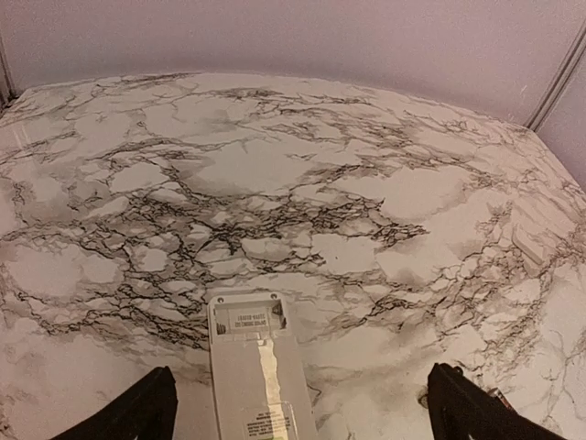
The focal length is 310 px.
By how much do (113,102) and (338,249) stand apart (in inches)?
13.77

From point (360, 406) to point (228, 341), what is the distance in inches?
3.83

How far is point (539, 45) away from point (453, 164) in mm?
466

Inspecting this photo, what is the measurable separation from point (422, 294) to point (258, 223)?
0.503ft

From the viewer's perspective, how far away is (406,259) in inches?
10.53

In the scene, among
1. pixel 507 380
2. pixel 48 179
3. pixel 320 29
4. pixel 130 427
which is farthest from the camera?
pixel 320 29

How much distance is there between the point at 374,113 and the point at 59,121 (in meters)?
0.444

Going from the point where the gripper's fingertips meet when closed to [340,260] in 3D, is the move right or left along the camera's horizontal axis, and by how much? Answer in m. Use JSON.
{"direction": "right", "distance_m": 0.033}

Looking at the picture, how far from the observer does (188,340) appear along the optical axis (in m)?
0.188

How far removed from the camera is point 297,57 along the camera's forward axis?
1.530ft

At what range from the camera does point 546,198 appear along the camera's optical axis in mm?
414

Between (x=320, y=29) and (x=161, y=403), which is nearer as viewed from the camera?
(x=161, y=403)

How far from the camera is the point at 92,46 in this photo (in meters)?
0.363

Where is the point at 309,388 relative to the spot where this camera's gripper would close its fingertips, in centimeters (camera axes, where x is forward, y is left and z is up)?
(9.1, -0.6, -5.2)

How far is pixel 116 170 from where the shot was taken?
270 mm

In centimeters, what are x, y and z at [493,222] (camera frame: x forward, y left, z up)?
(33.2, -24.0, 0.5)

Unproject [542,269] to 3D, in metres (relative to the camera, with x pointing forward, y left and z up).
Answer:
(0.300, -0.302, -0.053)

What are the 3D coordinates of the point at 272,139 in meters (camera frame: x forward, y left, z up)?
(0.341, 0.030, 0.098)

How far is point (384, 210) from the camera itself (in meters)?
0.303

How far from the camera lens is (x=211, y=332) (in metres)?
0.183

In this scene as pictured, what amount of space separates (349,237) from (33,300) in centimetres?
27.0

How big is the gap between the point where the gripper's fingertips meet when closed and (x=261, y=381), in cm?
8.6

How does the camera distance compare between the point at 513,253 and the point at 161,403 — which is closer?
the point at 161,403

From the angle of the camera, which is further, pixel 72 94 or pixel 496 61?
pixel 496 61

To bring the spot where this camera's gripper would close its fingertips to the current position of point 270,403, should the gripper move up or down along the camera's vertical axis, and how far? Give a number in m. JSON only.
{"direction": "down", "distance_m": 0.049}

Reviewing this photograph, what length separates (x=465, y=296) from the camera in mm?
254

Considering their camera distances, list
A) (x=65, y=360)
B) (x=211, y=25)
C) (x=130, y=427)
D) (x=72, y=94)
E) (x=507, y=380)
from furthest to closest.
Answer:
1. (x=211, y=25)
2. (x=72, y=94)
3. (x=507, y=380)
4. (x=65, y=360)
5. (x=130, y=427)
